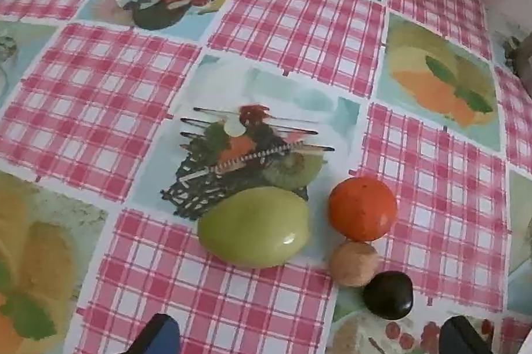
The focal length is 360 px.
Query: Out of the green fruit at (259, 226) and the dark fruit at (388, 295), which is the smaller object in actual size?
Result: dark fruit
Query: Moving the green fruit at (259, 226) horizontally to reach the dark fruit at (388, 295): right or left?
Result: right
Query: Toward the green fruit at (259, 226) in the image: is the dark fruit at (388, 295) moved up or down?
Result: up
